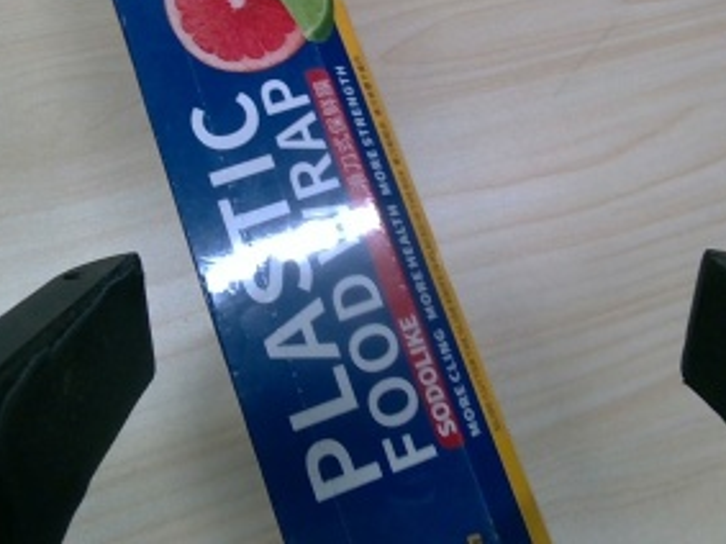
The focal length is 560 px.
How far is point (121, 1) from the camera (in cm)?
11.9
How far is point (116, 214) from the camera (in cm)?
16.0
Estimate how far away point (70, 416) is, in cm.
7.1
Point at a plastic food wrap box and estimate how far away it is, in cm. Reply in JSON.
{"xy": [332, 275], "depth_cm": 11.3}
